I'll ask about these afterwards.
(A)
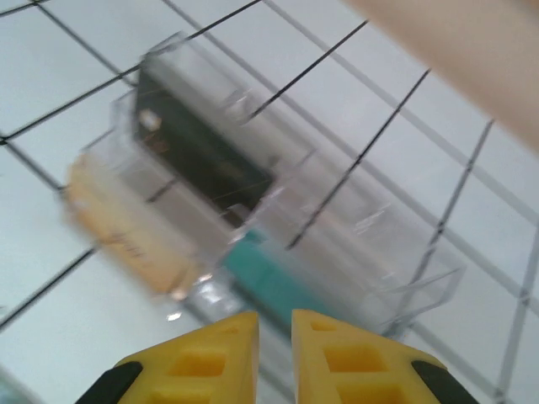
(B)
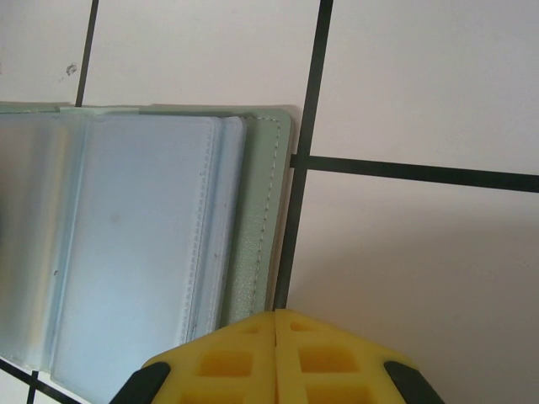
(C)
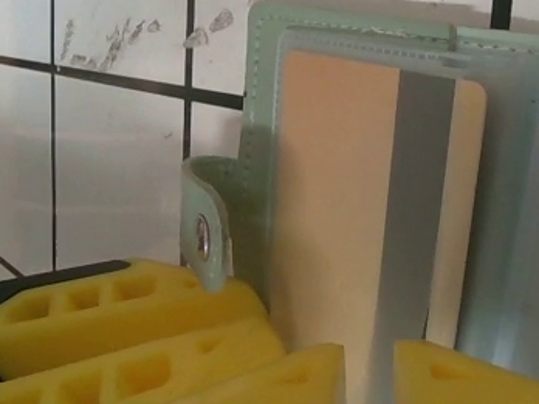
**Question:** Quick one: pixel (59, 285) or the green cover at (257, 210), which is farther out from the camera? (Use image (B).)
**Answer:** pixel (59, 285)

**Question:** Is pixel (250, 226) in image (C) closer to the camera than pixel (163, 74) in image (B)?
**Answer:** no

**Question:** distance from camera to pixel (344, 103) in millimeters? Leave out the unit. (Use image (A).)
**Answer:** 343

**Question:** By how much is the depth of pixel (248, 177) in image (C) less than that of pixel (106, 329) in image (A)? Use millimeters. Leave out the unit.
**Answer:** 42

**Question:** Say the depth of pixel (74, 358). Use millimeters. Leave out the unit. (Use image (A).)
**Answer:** 188

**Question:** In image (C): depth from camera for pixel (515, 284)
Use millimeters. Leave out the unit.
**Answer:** 99

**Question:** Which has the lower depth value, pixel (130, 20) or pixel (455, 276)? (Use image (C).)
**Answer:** pixel (455, 276)

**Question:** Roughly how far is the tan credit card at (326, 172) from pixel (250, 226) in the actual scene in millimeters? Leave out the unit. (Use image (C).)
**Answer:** 34

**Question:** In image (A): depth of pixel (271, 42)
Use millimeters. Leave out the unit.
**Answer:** 350

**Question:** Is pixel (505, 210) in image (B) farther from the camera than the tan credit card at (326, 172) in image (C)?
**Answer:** no

